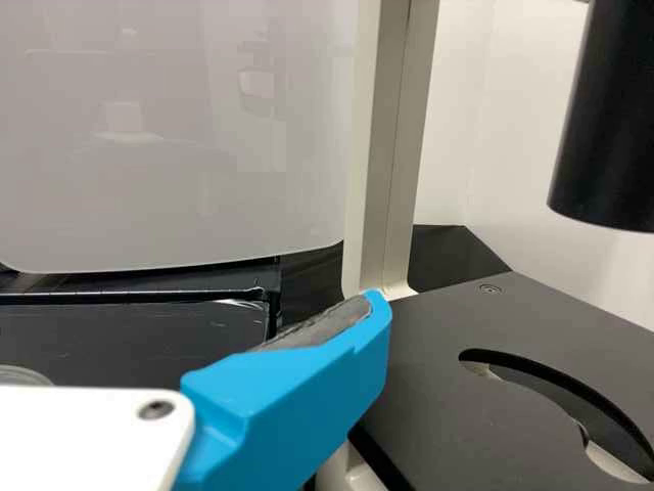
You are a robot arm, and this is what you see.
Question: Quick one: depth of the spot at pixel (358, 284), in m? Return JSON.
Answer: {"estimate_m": 0.293}

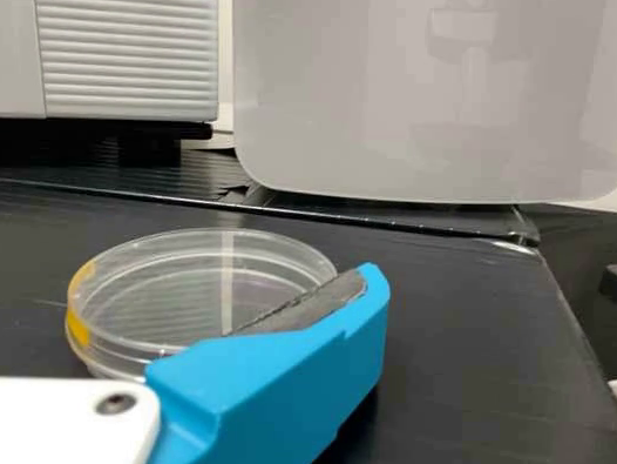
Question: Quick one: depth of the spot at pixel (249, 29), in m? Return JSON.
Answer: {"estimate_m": 0.266}

